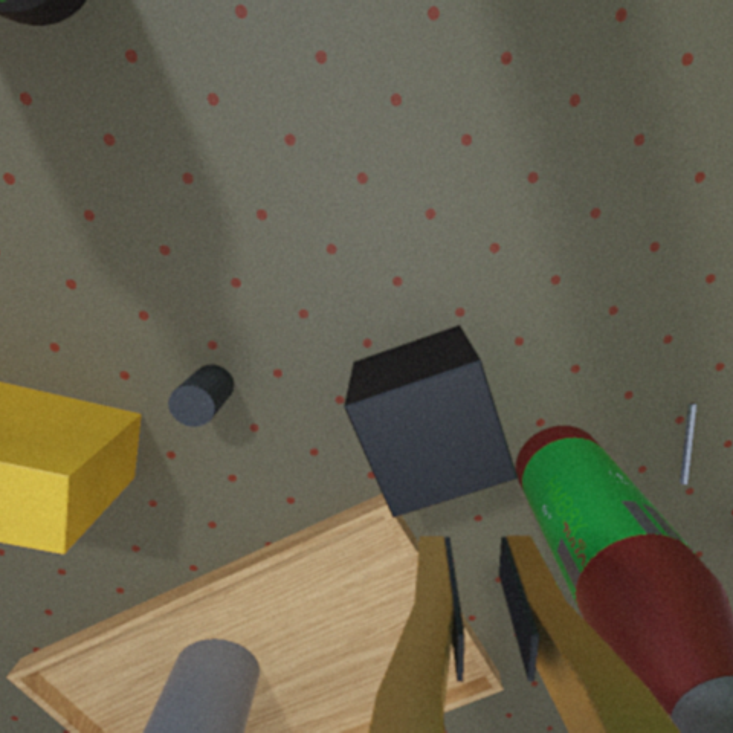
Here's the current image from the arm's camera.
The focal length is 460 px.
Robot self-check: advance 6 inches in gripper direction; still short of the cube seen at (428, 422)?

No

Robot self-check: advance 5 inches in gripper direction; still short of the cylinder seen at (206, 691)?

No

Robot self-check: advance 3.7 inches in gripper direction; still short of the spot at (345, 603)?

Yes

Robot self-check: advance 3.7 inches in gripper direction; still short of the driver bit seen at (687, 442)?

Yes

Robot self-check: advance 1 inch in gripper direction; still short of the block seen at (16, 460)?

Yes

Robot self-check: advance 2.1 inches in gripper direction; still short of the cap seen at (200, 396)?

Yes

